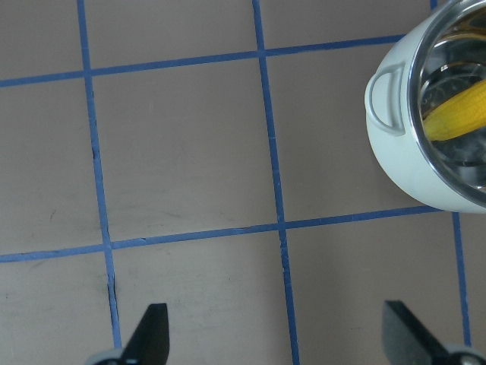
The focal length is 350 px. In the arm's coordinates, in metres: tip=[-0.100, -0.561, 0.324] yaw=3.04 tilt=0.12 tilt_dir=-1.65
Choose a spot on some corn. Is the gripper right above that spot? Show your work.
Corn: pixel (458, 117)
Spot straight below the gripper: (255, 228)
Error right in the image ≈ 0.226 m
Error up in the image ≈ 0.133 m
Image right, in the arm's axes = (cos(yaw), sin(yaw)) = (cos(3.04), sin(3.04)) = (-0.995, 0.101)
Image up, in the arm's axes = (-sin(yaw), cos(yaw)) = (-0.101, -0.995)
Move = error right × image right + error up × image up = 0.226 × (-0.995, 0.101) + 0.133 × (-0.101, -0.995) = (-0.238, -0.110) m
New position = tip + move = (-0.100, -0.561) + (-0.238, -0.110) = (-0.338, -0.671) m
Length of the move = √((-0.238)² + (-0.110)²) = 0.262 m
Lined up (within 0.02 m)? 0.262 ≥ 0.02, so no
